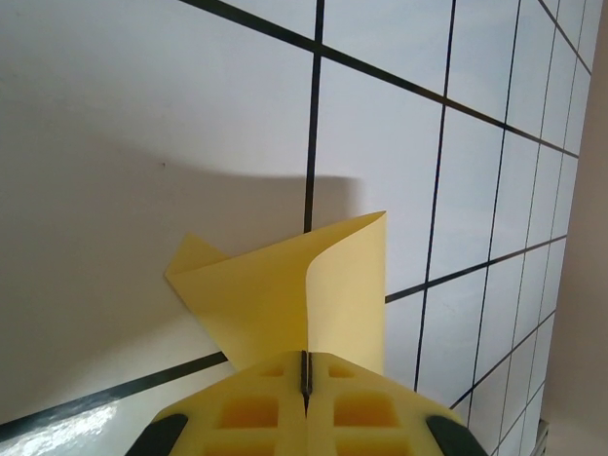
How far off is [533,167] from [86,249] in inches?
14.39

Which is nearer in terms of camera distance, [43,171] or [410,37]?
[43,171]

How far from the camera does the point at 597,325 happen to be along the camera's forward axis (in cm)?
53.2

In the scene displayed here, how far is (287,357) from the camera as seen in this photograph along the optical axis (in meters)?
0.09

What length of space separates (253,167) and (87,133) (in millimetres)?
47

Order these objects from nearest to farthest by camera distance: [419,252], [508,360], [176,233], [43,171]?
[43,171] → [176,233] → [419,252] → [508,360]

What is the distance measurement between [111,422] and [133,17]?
98mm

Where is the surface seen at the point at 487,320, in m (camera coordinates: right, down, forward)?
(0.146, 0.073, 0.306)

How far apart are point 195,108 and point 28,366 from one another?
7.1cm

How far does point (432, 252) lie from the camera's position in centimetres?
21.5

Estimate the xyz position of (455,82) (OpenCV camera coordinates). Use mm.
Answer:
(82, -79, 209)

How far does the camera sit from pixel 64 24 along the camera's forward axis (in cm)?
7.8

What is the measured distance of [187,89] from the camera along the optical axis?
0.10 m

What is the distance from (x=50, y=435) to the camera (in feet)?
0.28

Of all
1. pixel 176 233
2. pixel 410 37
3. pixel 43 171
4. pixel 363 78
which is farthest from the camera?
pixel 410 37

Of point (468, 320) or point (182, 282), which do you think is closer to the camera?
point (182, 282)

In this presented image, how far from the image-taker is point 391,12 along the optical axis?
0.520 ft

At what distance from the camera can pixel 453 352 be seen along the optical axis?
260mm

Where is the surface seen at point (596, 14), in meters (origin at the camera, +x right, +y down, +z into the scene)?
(0.337, -0.246, 0.445)

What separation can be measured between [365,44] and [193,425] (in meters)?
0.14

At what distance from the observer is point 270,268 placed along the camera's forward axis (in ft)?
0.38

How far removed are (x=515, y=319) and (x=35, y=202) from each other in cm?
39.9
